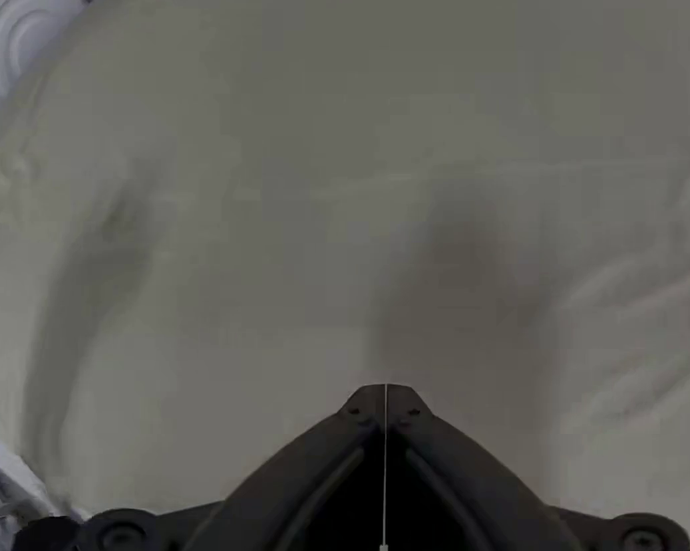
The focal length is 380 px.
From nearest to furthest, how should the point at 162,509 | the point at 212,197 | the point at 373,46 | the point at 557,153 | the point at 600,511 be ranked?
the point at 600,511
the point at 162,509
the point at 557,153
the point at 212,197
the point at 373,46

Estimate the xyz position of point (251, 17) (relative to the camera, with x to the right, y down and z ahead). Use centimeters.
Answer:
(-14.4, -35.8, 44.4)

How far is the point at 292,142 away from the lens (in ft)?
1.022

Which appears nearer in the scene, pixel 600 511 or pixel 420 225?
pixel 600 511

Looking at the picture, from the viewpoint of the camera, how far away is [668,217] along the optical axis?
211mm

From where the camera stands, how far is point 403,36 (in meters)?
0.346

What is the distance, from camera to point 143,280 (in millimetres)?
291

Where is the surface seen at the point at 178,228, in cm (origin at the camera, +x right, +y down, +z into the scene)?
(-14.2, -3.6, 30.3)

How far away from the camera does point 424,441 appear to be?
0.076 metres

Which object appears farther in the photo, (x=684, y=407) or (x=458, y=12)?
(x=458, y=12)

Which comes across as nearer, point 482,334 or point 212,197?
point 482,334

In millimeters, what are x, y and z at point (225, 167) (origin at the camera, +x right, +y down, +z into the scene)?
(-107, -93, 318)

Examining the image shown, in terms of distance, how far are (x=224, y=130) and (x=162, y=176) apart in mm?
75

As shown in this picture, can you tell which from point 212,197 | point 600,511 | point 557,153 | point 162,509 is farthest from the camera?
point 212,197

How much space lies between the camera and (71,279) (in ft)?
1.038

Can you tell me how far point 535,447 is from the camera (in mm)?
187

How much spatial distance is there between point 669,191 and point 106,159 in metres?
0.561

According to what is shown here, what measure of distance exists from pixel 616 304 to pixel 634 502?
0.428ft

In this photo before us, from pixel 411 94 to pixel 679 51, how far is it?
345mm

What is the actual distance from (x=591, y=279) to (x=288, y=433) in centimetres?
21.6

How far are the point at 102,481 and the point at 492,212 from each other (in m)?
0.361

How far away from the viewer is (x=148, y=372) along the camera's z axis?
0.851 feet

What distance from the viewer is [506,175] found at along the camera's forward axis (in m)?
0.256
